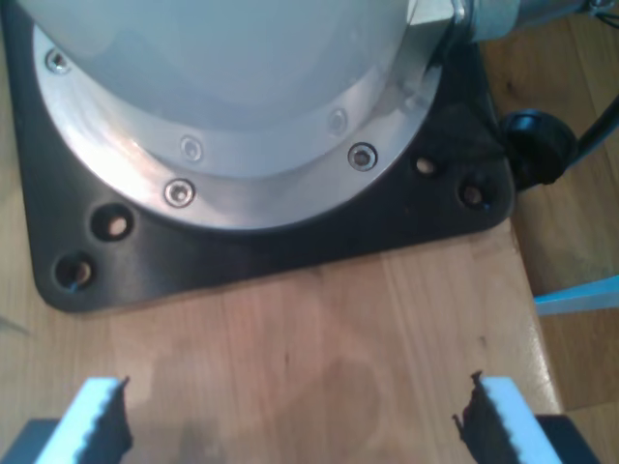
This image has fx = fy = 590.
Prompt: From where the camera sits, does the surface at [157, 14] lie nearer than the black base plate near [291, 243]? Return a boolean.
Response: True

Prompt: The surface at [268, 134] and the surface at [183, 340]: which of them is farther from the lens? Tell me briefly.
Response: The surface at [183, 340], it's more distant.

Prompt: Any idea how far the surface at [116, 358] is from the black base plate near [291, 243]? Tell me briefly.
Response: About 63 mm, straight-line.

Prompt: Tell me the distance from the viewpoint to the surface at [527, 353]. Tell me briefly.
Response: I'd estimate 180 mm.

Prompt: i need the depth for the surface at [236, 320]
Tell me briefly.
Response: Somewhere near 179 mm.

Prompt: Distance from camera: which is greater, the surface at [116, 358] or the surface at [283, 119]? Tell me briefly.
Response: Looks like the surface at [116, 358].

